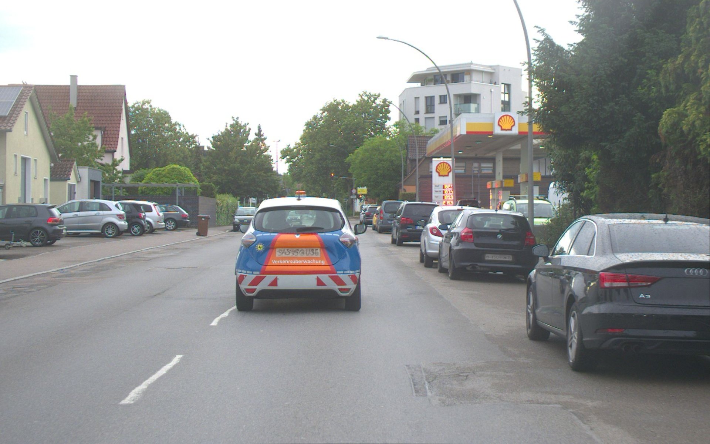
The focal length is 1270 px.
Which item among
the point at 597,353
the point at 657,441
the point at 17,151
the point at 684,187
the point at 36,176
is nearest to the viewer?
the point at 657,441

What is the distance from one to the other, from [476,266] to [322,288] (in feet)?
29.6

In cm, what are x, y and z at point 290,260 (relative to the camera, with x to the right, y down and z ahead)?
(-80, 55, 1632)

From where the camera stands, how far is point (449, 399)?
9.81 metres

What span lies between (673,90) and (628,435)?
1589 centimetres

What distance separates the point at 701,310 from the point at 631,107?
13.8 metres

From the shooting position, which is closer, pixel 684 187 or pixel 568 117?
pixel 684 187

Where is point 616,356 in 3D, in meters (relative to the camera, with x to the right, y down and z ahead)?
(2.35, 1.23, 11.31)

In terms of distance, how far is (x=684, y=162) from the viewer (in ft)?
74.3

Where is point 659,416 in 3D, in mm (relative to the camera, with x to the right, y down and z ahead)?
(2177, 1402, 8987)

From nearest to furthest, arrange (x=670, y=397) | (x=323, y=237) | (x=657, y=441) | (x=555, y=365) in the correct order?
(x=657, y=441)
(x=670, y=397)
(x=555, y=365)
(x=323, y=237)

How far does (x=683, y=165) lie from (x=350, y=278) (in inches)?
337

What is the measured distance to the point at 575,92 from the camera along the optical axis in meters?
25.6

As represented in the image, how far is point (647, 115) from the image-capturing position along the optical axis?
77.6 ft

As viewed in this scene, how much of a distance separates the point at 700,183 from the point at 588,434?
47.5ft

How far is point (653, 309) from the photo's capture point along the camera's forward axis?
34.3ft

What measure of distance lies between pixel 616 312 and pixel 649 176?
15.2 metres

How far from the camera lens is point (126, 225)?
176ft

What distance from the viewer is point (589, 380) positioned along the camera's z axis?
1074 cm

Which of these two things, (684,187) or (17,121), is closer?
(684,187)

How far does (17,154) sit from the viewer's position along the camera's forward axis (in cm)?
5260

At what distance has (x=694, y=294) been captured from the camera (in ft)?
34.2

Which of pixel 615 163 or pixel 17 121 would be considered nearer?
pixel 615 163
